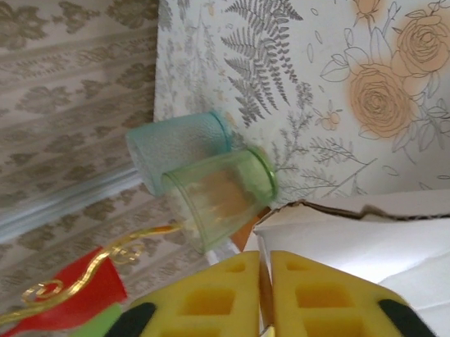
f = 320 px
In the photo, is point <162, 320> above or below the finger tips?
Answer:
below
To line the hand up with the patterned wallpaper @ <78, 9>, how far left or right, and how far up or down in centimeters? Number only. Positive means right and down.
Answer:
[-20.7, -5.9]
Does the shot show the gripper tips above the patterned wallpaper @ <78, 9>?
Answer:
no
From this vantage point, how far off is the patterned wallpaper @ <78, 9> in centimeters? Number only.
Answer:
35.9
